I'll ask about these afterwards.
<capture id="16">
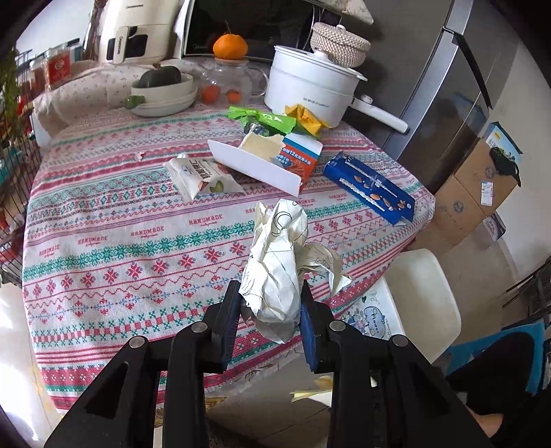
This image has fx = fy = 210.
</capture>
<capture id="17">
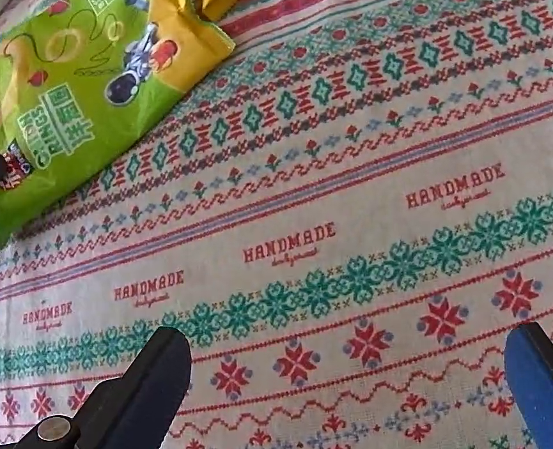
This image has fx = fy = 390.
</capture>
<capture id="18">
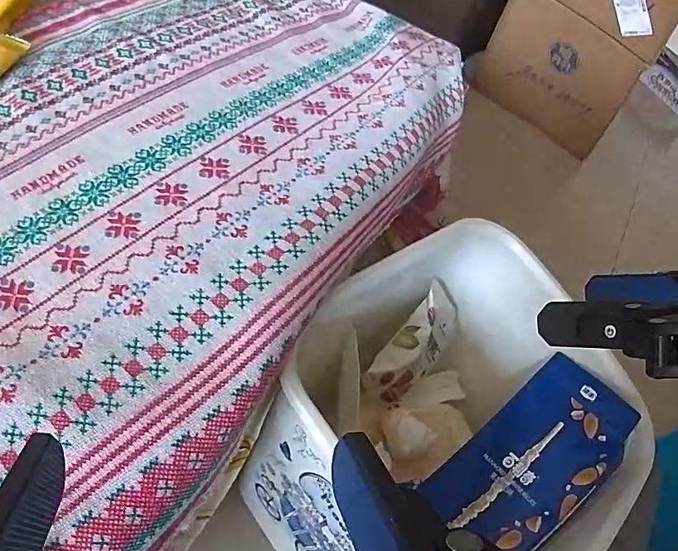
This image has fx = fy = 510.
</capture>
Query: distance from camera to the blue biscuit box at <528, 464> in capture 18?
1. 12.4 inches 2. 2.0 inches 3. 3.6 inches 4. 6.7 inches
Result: 1
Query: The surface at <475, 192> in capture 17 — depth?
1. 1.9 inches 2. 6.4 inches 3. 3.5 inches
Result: 2
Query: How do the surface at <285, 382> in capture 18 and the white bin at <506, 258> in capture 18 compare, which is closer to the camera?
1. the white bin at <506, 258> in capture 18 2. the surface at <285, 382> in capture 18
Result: 2
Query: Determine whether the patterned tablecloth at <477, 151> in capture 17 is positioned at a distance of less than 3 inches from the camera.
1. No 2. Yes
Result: 1
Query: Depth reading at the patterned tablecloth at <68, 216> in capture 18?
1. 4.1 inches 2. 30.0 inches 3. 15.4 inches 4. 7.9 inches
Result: 4
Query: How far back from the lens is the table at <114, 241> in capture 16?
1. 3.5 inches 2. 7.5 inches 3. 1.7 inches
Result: 2
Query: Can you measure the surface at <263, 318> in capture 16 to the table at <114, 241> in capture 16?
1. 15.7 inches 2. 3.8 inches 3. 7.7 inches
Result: 3
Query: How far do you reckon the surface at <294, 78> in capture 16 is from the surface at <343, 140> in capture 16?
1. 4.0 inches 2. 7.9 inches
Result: 2
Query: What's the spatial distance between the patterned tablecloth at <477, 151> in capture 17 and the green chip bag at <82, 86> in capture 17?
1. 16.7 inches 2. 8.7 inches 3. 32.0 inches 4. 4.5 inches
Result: 2
